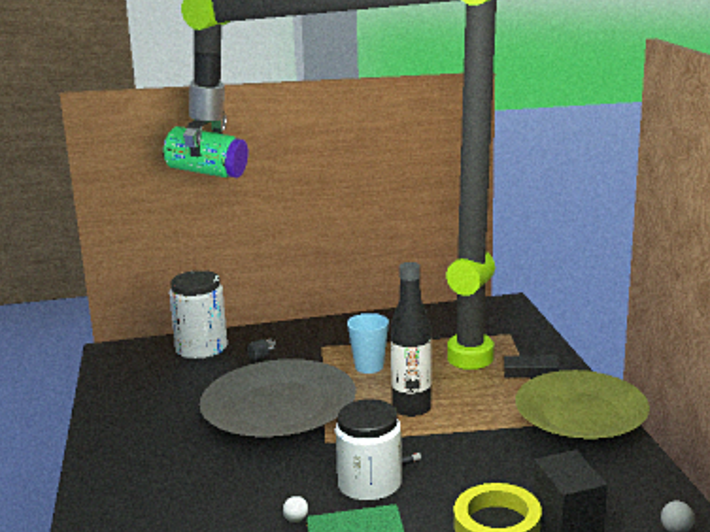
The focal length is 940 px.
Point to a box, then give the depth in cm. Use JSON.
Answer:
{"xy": [571, 497], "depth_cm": 110.7}

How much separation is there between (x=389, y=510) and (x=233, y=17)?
2.781 feet

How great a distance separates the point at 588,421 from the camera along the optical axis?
137.3cm

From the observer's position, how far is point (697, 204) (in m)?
1.579

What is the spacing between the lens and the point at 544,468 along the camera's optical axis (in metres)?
1.153

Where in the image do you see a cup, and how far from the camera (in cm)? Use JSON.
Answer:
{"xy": [369, 342], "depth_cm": 152.5}

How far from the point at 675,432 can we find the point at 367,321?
65.6cm

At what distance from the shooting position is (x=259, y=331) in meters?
1.722

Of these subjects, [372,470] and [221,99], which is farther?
[221,99]

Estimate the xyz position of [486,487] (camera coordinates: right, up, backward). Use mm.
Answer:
(168, -283, -1206)

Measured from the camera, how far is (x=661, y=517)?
113.0 centimetres

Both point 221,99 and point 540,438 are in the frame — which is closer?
point 540,438

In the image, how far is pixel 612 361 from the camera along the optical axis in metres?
2.842

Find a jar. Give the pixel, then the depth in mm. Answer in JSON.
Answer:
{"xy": [369, 449], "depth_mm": 1201}

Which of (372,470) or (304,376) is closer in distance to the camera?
(372,470)

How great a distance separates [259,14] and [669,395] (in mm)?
1026

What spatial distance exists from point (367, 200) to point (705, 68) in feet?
2.416

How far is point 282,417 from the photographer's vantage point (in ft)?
4.699

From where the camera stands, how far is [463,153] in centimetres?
143.2

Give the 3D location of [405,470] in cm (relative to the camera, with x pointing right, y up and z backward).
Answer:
(6.9, -27.7, -129.4)
